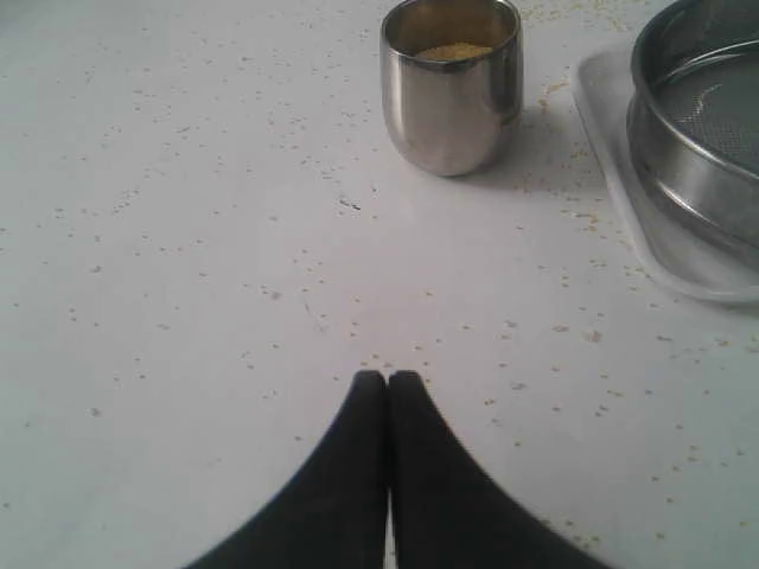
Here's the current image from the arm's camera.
What's the lateral misalignment of the sieve @ 694,107 relative to the jaws?
Compared with the fingertips, the sieve @ 694,107 sits off to the side by 7 inches to the right.

